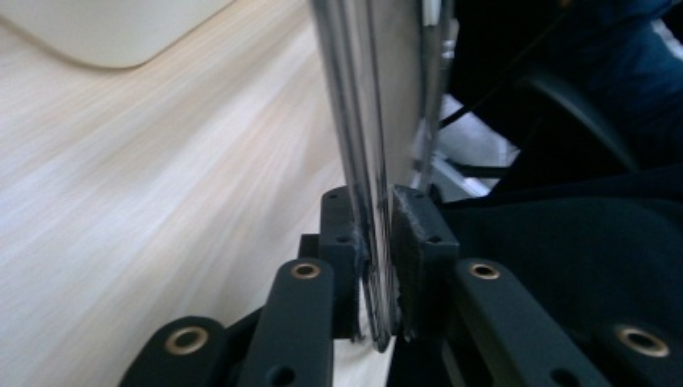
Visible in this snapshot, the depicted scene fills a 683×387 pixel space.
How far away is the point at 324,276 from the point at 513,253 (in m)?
0.174

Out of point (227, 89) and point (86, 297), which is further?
point (227, 89)

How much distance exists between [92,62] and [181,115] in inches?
1.55

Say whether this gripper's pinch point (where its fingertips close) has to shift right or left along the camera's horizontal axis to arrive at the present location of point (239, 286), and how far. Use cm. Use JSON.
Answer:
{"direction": "left", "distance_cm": 4.8}

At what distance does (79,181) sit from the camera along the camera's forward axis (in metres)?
0.120

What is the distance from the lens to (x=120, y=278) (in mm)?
112

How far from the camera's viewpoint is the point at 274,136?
17.7cm

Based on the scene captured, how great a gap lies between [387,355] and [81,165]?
139mm

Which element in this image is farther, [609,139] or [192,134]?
[609,139]

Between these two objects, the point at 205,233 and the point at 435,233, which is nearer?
the point at 435,233

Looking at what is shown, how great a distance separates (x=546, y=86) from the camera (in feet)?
1.051

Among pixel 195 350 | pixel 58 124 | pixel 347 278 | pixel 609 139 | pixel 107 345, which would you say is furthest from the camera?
pixel 609 139

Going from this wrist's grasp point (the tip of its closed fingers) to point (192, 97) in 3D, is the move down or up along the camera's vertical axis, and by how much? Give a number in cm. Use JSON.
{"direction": "up", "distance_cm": 5.2}

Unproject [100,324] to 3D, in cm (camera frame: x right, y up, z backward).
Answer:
(-7.2, -3.9, -10.4)

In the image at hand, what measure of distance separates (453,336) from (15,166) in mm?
140

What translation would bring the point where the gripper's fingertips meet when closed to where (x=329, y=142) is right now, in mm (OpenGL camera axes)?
(-16, 36, -83)

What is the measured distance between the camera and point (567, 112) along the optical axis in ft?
1.041

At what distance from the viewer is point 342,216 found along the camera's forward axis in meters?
0.091

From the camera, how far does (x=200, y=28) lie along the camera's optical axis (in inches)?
7.34

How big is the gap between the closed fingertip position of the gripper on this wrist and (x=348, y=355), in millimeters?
61

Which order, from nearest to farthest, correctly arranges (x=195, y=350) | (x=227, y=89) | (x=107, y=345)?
(x=195, y=350)
(x=107, y=345)
(x=227, y=89)

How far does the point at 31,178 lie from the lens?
0.369 ft

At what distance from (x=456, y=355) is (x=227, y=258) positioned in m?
0.093

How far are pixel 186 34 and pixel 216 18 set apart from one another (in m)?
0.027

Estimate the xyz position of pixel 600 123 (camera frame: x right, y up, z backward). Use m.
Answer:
(0.241, 0.066, -0.323)

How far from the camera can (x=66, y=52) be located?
5.50 inches

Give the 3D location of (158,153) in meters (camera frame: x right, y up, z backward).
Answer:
(-0.073, 0.016, -0.140)
